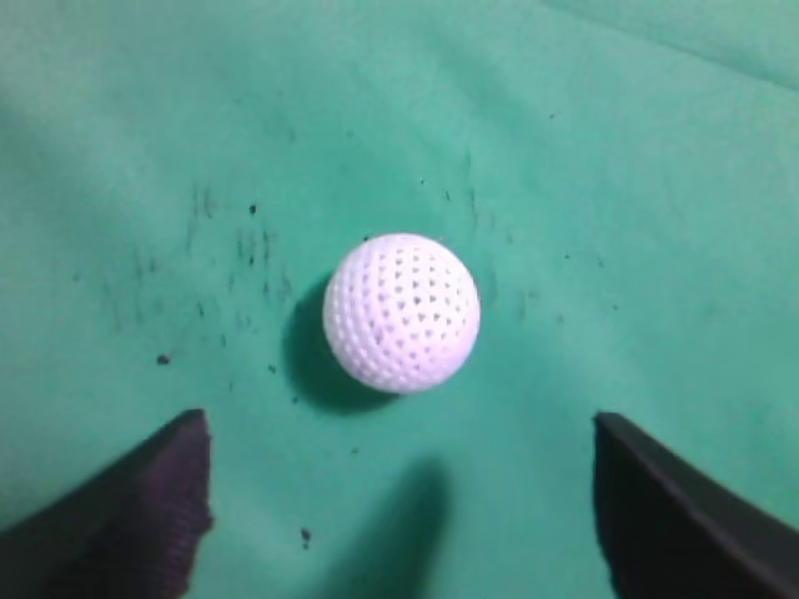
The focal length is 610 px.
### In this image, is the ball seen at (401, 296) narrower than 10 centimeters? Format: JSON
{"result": true}

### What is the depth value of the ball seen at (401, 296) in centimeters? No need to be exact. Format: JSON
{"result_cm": 14}

